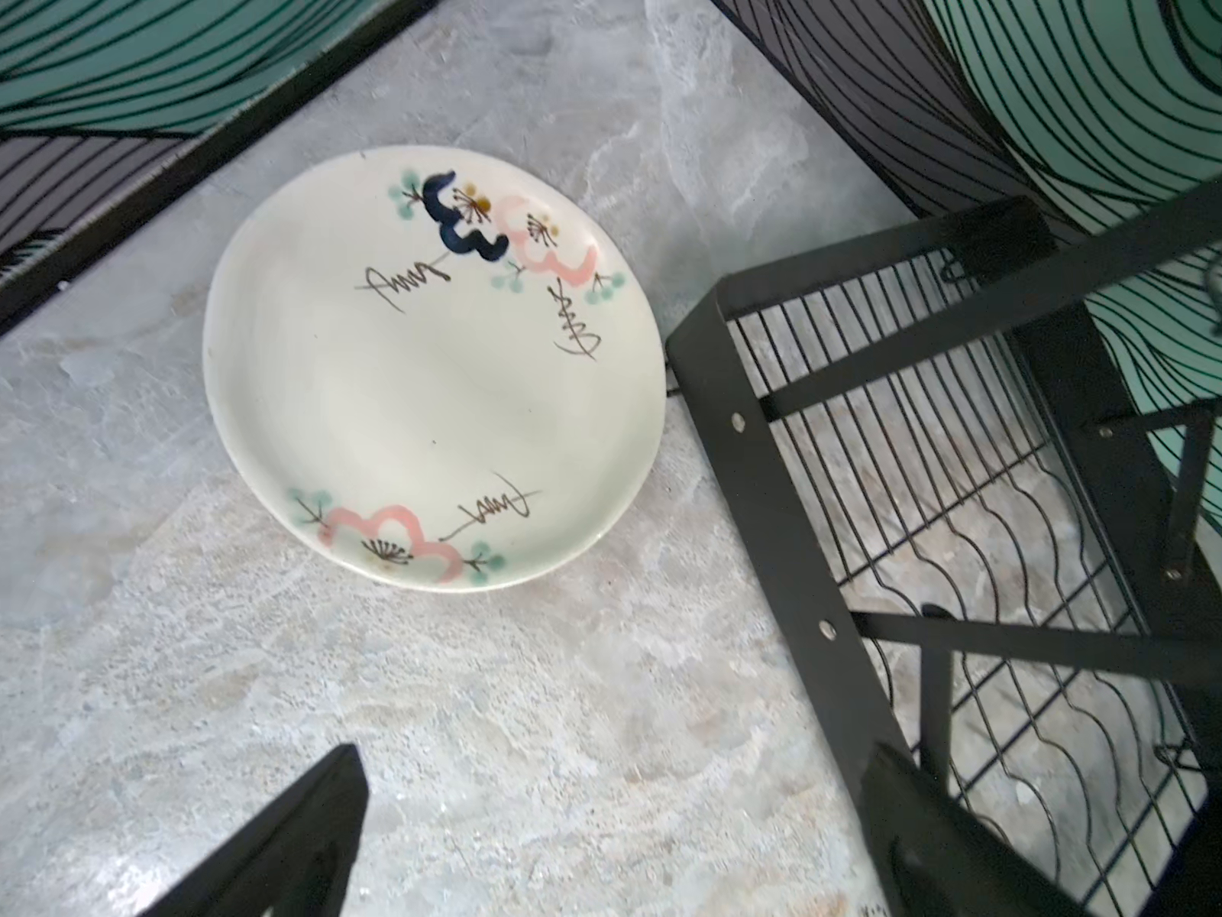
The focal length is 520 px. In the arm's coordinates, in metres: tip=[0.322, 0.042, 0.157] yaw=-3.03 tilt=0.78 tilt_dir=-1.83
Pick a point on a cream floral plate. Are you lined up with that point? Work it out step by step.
Cream floral plate: pixel (436, 373)
Going straight down, the gripper lands at: (495, 674)
Offset right in the image: about -0.035 m
Offset up in the image: about 0.128 m
Image right, in the arm's axes = (cos(yaw), sin(yaw)) = (cos(-3.03), sin(-3.03)) = (-0.994, -0.111)
Image up, in the arm's axes = (-sin(yaw), cos(yaw)) = (0.111, -0.994)
Move = offset right * image right + offset up * image up = -0.035 * (-0.994, -0.111) + 0.128 * (0.111, -0.994) = (0.049, -0.123) m
Goal = tip + move = (0.322, 0.042) + (0.049, -0.123) = (0.371, -0.081) m
Length of the move = sqrt(0.049^2 + (-0.123)^2) = 0.132 m
Lined up (within 0.02 m)? 0.132 >= 0.02, so no
